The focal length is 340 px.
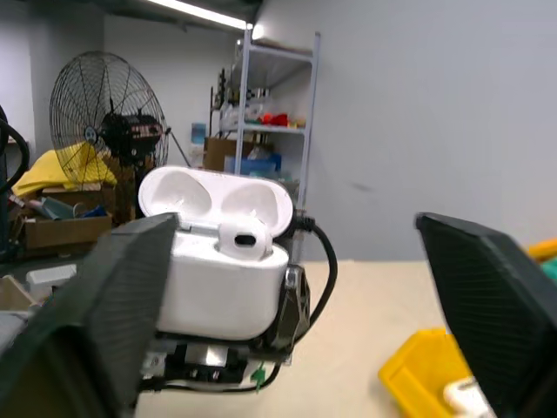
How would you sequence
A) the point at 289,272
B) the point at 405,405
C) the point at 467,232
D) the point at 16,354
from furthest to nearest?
the point at 405,405 > the point at 289,272 > the point at 467,232 > the point at 16,354

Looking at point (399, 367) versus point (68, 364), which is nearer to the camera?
point (68, 364)

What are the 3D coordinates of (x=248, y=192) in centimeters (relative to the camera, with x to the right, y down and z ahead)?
(-1.3, -0.6, 15.2)

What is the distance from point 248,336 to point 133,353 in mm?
69

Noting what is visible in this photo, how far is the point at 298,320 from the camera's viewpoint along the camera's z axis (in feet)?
0.473

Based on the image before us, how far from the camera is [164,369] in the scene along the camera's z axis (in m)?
0.157

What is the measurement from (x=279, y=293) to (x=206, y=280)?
0.104ft

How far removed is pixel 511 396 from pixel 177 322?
10.1cm

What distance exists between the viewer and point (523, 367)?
0.062 meters

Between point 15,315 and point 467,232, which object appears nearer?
point 467,232

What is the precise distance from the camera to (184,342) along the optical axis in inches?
5.33

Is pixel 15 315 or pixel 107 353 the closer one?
pixel 107 353

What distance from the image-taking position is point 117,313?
65 mm

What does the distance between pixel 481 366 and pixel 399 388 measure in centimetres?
32.5

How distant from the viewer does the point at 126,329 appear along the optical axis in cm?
6.9

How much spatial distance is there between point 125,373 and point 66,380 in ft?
0.041

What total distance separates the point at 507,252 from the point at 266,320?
0.300 ft

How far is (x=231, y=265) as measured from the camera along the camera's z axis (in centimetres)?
12.5

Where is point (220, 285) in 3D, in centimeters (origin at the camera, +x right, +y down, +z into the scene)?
(-2.1, 2.8, 12.6)

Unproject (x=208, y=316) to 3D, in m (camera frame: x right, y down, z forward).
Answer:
(-0.025, 0.040, 0.127)

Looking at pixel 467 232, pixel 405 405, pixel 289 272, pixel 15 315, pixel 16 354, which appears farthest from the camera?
pixel 405 405

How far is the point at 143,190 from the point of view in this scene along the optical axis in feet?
0.476

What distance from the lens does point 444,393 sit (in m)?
0.354
